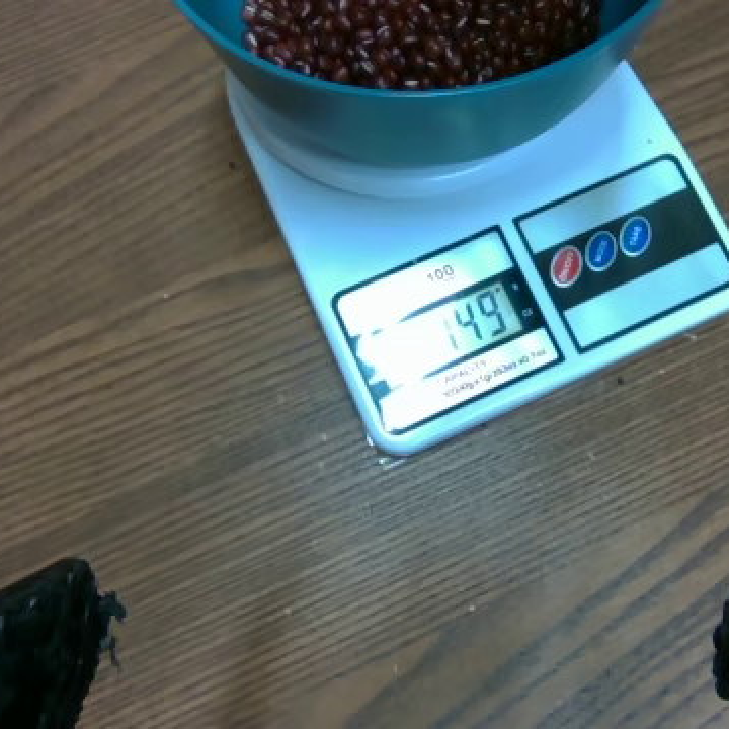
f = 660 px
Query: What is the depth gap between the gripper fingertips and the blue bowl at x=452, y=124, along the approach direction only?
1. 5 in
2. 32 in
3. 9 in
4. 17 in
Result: 1
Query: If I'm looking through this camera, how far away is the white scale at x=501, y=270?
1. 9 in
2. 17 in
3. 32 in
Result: 1
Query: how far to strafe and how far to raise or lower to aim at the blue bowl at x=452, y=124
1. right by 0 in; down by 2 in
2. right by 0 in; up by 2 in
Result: 2
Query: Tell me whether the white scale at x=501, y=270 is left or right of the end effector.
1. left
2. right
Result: 2
